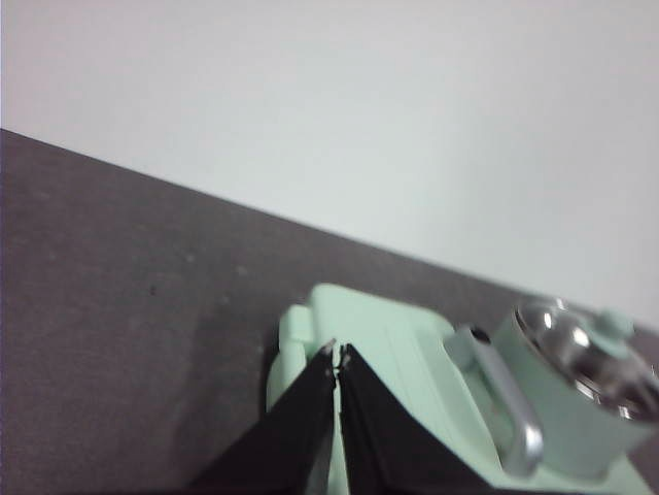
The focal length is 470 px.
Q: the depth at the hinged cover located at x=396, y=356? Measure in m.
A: 0.413
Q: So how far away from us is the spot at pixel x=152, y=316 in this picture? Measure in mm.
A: 465
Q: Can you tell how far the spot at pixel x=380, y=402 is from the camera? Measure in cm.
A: 8.9
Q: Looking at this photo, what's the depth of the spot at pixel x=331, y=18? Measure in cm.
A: 64.2
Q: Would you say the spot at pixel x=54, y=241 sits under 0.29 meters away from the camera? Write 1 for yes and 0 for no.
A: 0
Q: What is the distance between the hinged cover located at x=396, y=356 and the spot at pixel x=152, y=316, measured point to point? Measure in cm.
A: 24.2
